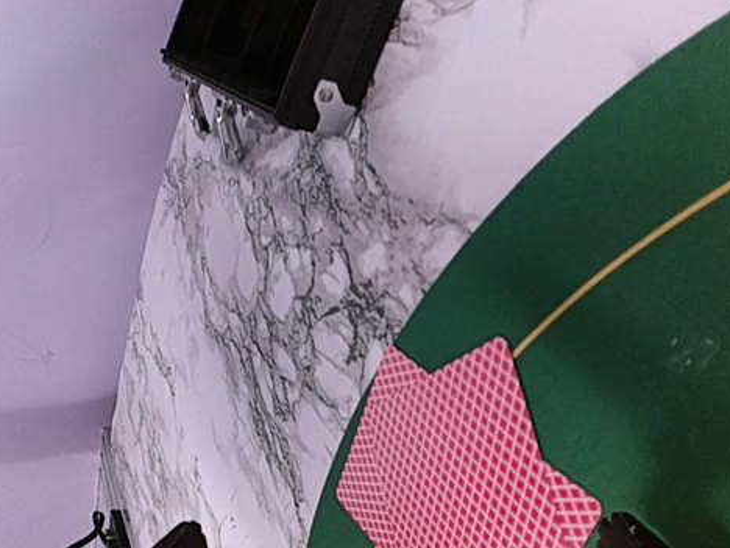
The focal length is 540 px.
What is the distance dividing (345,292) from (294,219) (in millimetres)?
58

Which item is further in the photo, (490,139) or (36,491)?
(36,491)

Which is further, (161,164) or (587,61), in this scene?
(161,164)

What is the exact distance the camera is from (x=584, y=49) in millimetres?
127

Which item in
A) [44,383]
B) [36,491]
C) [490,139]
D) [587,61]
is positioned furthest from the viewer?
[36,491]

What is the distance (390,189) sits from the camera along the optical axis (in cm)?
18.7

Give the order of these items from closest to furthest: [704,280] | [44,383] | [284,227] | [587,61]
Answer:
[704,280], [587,61], [284,227], [44,383]

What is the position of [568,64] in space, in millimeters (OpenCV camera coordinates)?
(54, -57, 131)

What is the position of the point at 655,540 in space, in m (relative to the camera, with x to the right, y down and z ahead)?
(0.050, 0.046, 0.075)

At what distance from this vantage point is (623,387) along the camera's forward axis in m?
0.106

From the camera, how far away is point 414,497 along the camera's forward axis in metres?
0.154

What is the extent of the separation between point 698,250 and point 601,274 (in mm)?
24

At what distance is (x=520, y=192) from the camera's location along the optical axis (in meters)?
0.138

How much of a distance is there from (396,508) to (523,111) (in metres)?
0.126

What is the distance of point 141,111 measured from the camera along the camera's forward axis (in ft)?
1.543

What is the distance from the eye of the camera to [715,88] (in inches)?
3.74

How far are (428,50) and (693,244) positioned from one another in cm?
12.1

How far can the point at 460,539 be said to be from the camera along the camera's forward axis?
0.448ft

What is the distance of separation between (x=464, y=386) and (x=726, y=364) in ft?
0.237

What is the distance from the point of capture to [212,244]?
0.329m

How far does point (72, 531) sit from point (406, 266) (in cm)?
77.1

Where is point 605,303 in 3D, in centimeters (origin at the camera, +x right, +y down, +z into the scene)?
(5.4, 0.7, 11.3)

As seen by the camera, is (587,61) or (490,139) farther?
(490,139)
